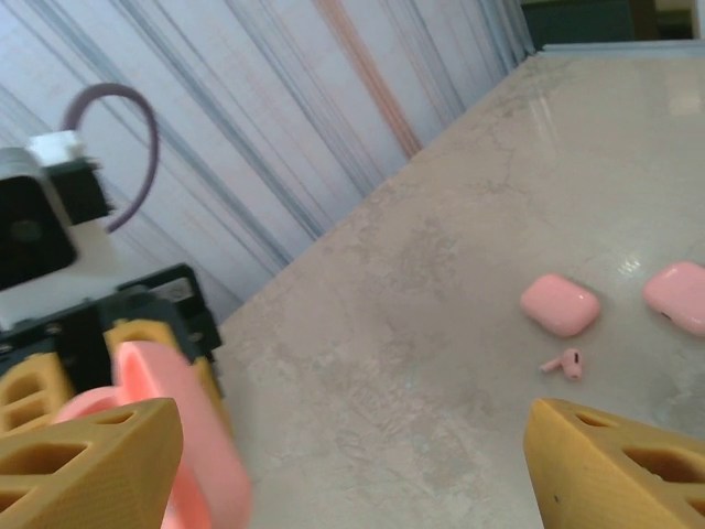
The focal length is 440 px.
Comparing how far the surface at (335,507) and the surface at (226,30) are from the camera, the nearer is the surface at (335,507).
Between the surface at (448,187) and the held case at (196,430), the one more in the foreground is the held case at (196,430).
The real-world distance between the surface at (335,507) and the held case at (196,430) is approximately 31.6 centimetres.
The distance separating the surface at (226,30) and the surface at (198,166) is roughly 19.2 centimetres.
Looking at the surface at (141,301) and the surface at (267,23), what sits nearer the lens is the surface at (141,301).
